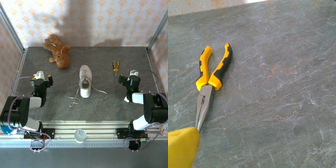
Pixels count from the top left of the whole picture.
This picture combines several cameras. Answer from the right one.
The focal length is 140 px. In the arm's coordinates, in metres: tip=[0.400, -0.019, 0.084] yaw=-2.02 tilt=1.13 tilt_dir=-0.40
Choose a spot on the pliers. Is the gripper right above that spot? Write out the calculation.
Pliers: pixel (210, 78)
Spot straight below the gripper: (274, 154)
Error right in the picture ≈ -0.088 m
Error up in the picture ≈ 0.097 m
Picture right, in the arm's axes = (cos(yaw), sin(yaw)) = (cos(-2.02), sin(-2.02)) = (-0.434, -0.901)
Picture up, in the arm's axes = (-sin(yaw), cos(yaw)) = (0.901, -0.434)
Move = error right · picture right + error up · picture up = -0.088 · (-0.434, -0.901) + 0.097 · (0.901, -0.434) = (0.126, 0.037) m
New position = tip + move = (0.400, -0.019) + (0.126, 0.037) = (0.526, 0.018) m
Distance to move = √(0.126² + 0.037²) = 0.131 m
Lined up (within 0.02 m)? 0.131 ≥ 0.02, so no
